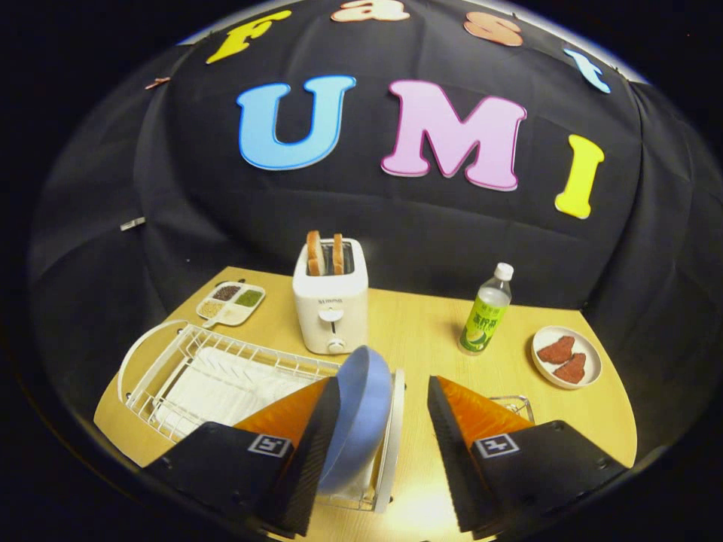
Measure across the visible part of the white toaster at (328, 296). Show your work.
Physical size: about 10.7 cm
Edges: (295, 298), (366, 294)
Size in pixels = sqrt((366 - 295)^2 + (298 - 294)^2) = 71 px
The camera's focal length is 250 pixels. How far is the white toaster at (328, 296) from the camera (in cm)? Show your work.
Distance = focal length * physical size / size in pixels = 250 * 10.7 / 71 = 37.7 cm
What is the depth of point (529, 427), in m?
0.071
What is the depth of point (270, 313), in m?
0.494
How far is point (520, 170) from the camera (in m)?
0.491
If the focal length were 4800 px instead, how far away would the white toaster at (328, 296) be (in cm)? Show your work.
Distance = focal length * physical size / size in pixels = 4800 * 10.7 / 71 = 723.4 cm
